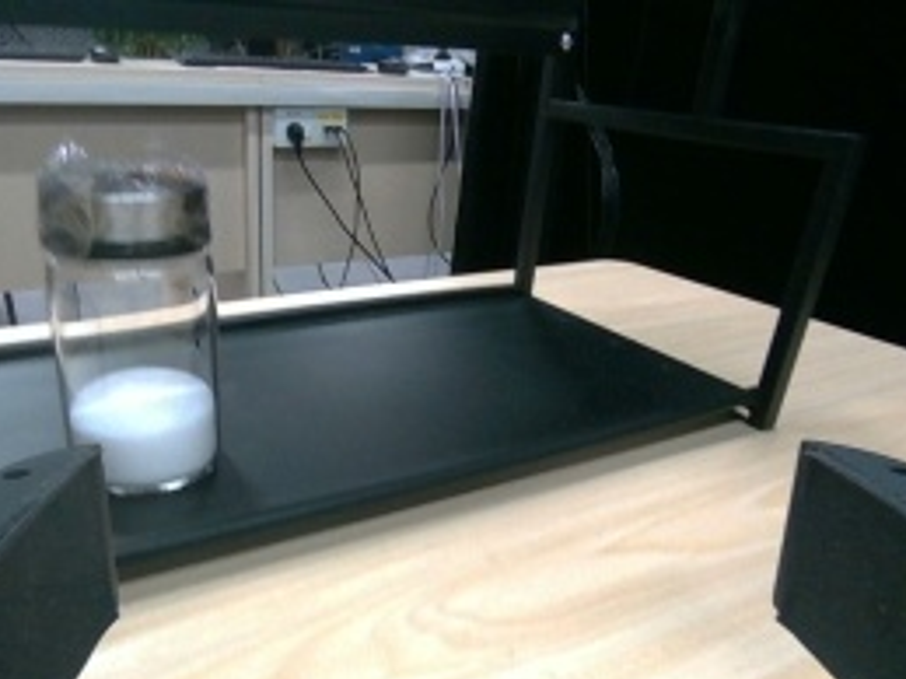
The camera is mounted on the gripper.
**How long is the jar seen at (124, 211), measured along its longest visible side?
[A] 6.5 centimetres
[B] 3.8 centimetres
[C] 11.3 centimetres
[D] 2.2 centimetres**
C

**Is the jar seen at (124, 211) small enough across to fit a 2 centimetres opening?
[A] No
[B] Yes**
A

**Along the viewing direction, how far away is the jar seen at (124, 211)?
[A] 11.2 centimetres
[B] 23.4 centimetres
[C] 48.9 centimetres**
B

